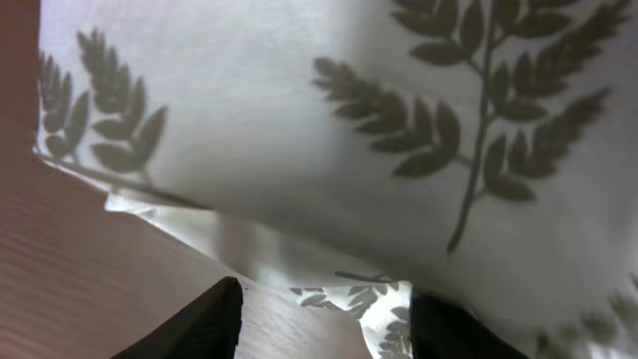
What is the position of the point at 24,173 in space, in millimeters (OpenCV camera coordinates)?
(-113, -3, 122)

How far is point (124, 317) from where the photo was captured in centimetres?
13.8

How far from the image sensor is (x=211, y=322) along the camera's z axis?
74 millimetres

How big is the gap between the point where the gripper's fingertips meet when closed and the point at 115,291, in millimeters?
96

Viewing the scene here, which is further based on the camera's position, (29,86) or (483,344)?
(29,86)

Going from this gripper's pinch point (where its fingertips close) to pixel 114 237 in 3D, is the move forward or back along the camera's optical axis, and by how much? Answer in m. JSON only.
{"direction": "forward", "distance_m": 0.033}

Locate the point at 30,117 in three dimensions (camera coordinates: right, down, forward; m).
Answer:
(-0.106, -0.023, 0.116)

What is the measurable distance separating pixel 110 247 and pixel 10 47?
7.8 cm

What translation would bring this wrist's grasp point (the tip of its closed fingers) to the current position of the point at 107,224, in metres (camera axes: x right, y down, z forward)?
(-0.084, -0.016, 0.032)

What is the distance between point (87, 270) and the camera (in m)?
0.133

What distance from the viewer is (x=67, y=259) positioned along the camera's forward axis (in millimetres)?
131

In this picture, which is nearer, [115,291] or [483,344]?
[483,344]

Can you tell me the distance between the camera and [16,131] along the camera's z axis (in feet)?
0.386

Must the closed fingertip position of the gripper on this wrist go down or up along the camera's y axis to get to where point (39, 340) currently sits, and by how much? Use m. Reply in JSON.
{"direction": "down", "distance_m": 0.037}

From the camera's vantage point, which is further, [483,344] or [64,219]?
[64,219]

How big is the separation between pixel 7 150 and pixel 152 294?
7.7 cm

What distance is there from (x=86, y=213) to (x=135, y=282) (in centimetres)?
3.4

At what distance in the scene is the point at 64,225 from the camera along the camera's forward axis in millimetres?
127

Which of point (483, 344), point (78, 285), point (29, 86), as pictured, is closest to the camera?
point (483, 344)

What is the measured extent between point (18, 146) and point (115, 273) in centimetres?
6.0

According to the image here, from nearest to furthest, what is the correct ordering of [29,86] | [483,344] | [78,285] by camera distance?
[483,344], [29,86], [78,285]

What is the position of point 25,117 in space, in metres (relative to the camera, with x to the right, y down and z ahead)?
(-0.108, -0.023, 0.116)

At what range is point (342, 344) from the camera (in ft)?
0.457

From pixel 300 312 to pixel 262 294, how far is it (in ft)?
0.058

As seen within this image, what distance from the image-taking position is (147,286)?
13.4cm

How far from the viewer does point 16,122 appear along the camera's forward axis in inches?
4.60
